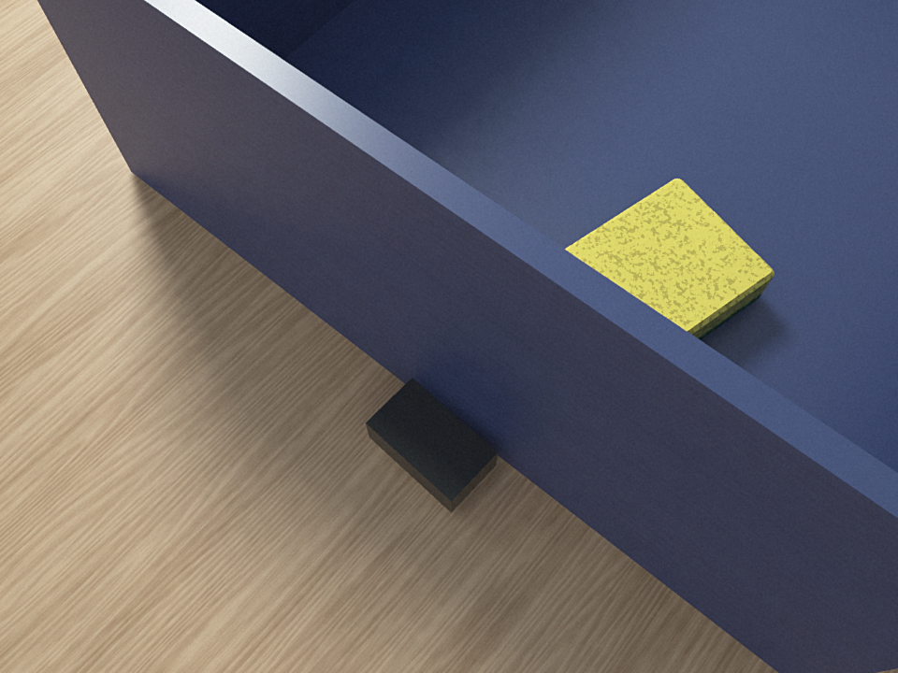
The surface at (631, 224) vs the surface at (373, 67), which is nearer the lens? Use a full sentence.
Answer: From the camera's viewpoint, the closer of the surface at (631, 224) and the surface at (373, 67) is the surface at (631, 224).
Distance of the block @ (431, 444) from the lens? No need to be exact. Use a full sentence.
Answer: Relative to the camera, the block @ (431, 444) sits at a depth of 0.37m.
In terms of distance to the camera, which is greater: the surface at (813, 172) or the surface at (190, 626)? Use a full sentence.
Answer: Between the surface at (813, 172) and the surface at (190, 626), the greater distance from the camera belongs to the surface at (813, 172).
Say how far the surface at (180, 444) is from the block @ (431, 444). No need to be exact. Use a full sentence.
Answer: The block @ (431, 444) lies at a distance from the surface at (180, 444) of about 0.12m.
